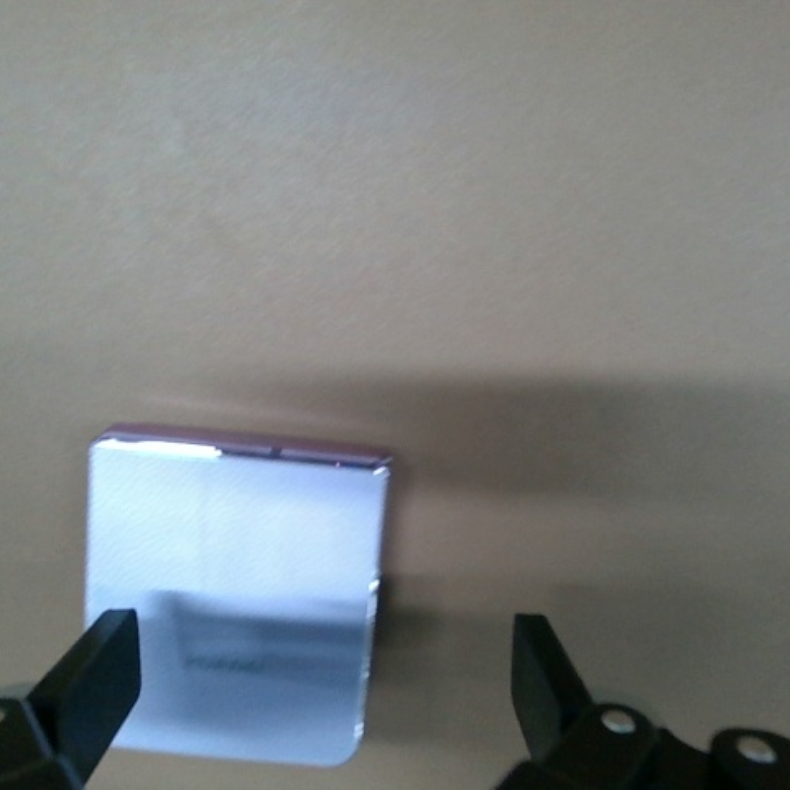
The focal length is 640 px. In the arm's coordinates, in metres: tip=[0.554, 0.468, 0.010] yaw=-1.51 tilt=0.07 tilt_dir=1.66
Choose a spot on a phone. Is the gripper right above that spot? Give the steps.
Phone: at (236, 539)
Where the gripper would land: (332, 629)
Offset right in the picture ≈ -0.024 m
Offset up in the picture ≈ 0.024 m
Picture right, in the arm's axes = (cos(yaw), sin(yaw)) = (cos(-1.51), sin(-1.51)) = (0.061, -0.998)
Picture up, in the arm's axes = (-sin(yaw), cos(yaw)) = (0.998, 0.061)
Move = offset right × picture right + offset up × picture up = -0.024 × (0.061, -0.998) + 0.024 × (0.998, 0.061) = (0.022, 0.025) m
New position = tip + move = (0.554, 0.468) + (0.022, 0.025) = (0.576, 0.493) m
Length of the move = √(0.022² + 0.025²) = 0.033 m
Lined up (within 0.02 m)? 0.033 ≥ 0.02, so no
